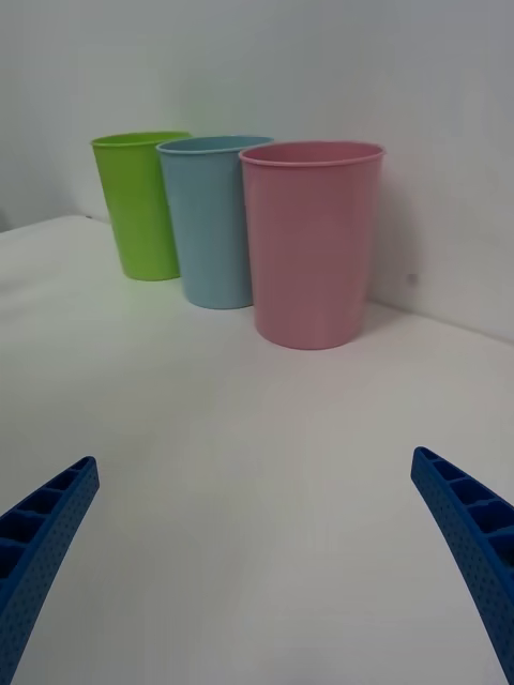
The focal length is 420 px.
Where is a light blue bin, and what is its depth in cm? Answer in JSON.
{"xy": [212, 219], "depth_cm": 55.4}
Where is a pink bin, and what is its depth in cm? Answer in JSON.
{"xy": [312, 243], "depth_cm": 45.3}
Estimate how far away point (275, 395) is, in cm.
45.9
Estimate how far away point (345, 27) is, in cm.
49.2
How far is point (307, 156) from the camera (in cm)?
54.0
